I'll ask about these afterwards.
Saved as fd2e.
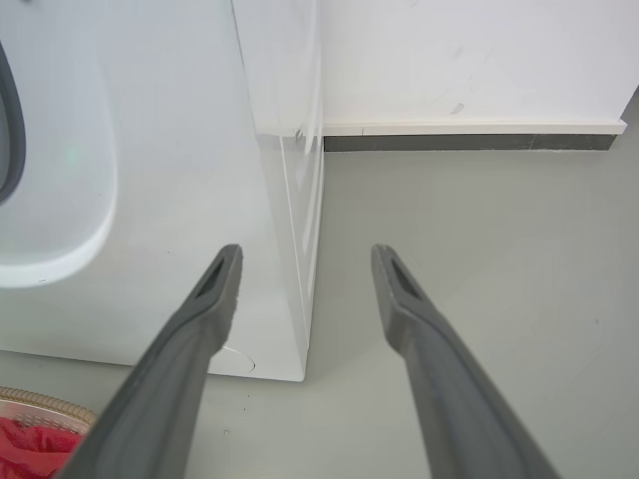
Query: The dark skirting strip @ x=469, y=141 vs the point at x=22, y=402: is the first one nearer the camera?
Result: No
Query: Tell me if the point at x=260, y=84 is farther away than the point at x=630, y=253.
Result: No
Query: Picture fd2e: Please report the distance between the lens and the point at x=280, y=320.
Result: The camera sees the point at x=280, y=320 at a depth of 30.9 cm.
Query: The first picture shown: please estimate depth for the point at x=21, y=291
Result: The z-distance from the camera to the point at x=21, y=291 is 30.4 cm.
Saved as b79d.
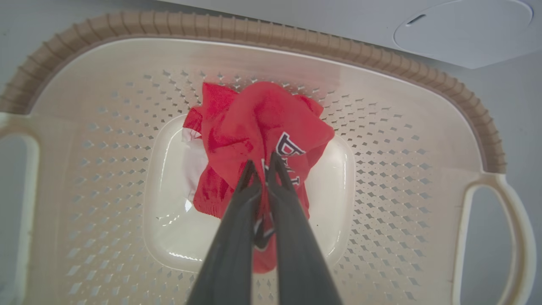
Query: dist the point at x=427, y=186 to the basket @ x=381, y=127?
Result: The point at x=427, y=186 and the basket @ x=381, y=127 are 6.6 cm apart.
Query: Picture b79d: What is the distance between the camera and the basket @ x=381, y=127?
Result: The scene depth at the basket @ x=381, y=127 is 20.2 cm.
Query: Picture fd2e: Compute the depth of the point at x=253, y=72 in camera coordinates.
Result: The distance from the camera to the point at x=253, y=72 comes out to 15.6 cm.
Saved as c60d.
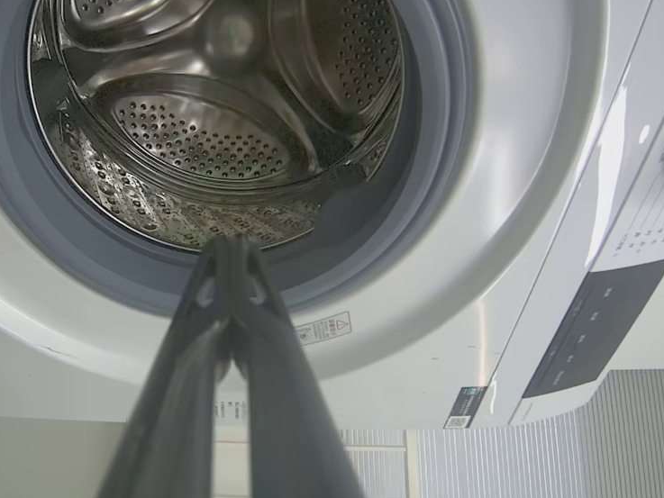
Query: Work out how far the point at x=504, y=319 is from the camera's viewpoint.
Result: Along the camera's viewing axis, the point at x=504, y=319 is 39.9 cm out.
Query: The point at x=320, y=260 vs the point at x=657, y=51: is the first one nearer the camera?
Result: No
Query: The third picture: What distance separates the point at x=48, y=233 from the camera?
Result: The point at x=48, y=233 lies at roughly 31.2 cm from the camera.
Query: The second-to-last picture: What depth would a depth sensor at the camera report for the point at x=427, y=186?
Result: Along the camera's viewing axis, the point at x=427, y=186 is 18.4 cm out.
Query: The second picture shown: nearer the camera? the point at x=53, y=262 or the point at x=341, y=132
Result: Checking the point at x=53, y=262 against the point at x=341, y=132, the one with less depth is the point at x=53, y=262.
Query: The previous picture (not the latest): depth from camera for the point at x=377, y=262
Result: Looking through the camera, the point at x=377, y=262 is about 22.3 cm away.
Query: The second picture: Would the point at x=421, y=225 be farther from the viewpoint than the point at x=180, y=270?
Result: No
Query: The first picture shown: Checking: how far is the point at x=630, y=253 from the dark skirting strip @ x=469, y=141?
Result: The straight-line distance between the point at x=630, y=253 and the dark skirting strip @ x=469, y=141 is 37.7 cm.
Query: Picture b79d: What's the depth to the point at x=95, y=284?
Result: Along the camera's viewing axis, the point at x=95, y=284 is 15.7 cm out.
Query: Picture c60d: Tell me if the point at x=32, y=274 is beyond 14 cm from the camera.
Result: Yes
